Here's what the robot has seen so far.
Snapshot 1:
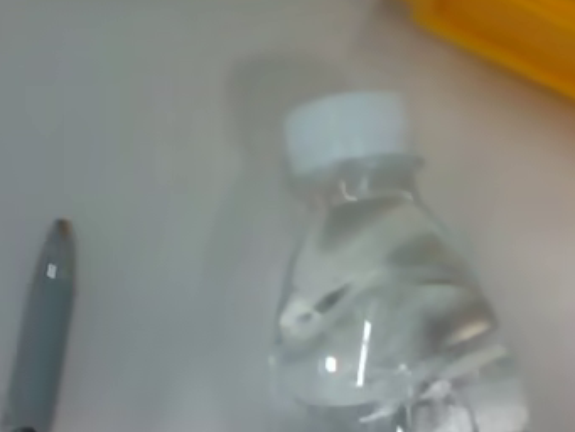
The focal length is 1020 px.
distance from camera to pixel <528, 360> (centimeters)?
27.0 centimetres
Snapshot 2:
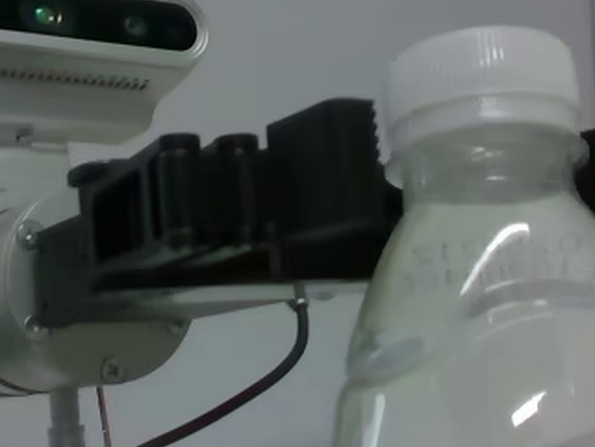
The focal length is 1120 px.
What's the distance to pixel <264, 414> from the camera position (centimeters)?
77.0 centimetres
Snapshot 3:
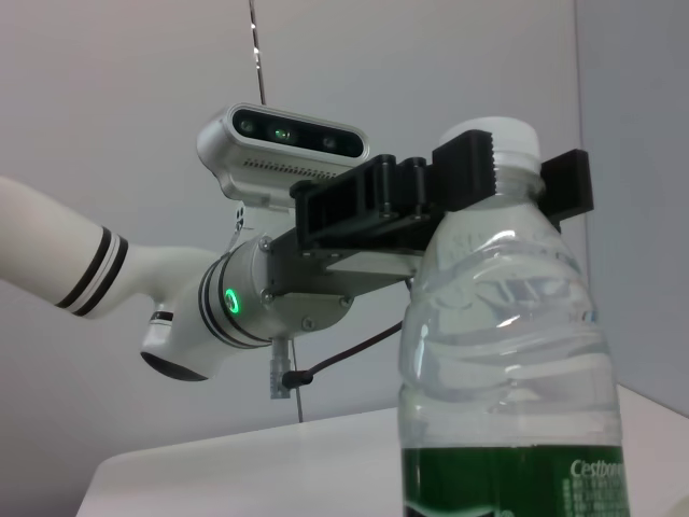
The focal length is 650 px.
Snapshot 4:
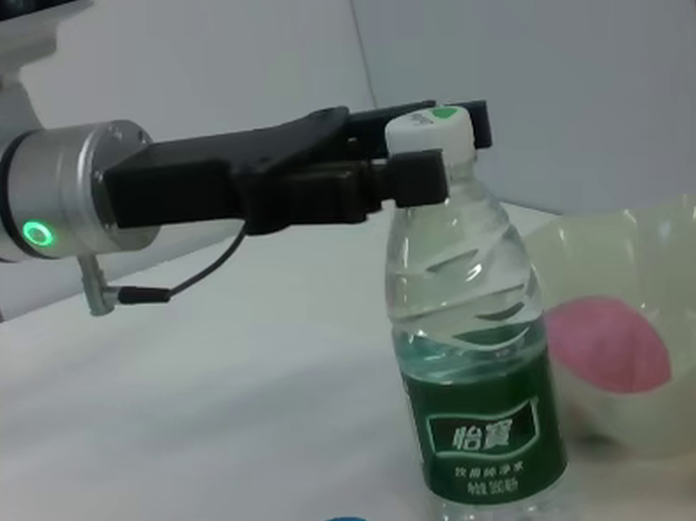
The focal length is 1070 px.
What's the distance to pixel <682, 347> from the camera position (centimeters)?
55.9 centimetres
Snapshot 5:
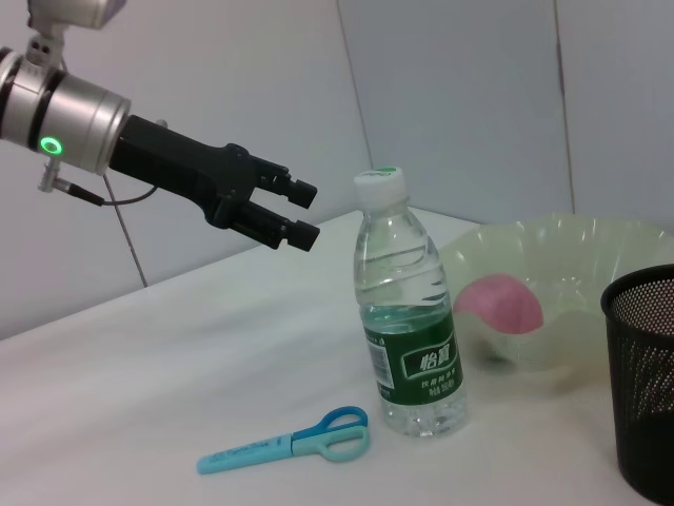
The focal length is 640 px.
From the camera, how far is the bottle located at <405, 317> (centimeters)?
39.2 centimetres
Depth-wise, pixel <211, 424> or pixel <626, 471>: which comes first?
Pixel <626, 471>
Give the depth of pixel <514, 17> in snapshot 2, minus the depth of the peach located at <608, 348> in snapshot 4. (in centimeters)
30.7 centimetres
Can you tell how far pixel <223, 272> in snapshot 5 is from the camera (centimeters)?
83.9 centimetres
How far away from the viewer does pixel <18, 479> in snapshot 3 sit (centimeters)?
69.8 centimetres
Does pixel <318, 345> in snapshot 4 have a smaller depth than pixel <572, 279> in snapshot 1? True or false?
False
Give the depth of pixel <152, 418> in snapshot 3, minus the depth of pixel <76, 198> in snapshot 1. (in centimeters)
44.9 centimetres
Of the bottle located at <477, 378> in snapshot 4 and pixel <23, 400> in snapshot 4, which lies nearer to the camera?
The bottle located at <477, 378> in snapshot 4
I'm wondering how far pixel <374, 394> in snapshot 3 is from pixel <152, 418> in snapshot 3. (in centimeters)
25.3 centimetres
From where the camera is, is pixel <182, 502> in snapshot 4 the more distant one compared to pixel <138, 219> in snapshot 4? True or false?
True
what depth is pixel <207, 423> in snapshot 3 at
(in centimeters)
73.9 centimetres
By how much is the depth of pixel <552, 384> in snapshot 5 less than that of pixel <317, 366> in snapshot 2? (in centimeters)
32.8 centimetres
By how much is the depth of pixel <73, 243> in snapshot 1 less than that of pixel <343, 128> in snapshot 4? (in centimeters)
14.2 centimetres
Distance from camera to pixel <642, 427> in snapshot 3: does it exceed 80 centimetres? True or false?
False
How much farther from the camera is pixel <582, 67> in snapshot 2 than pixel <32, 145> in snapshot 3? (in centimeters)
13.1 centimetres
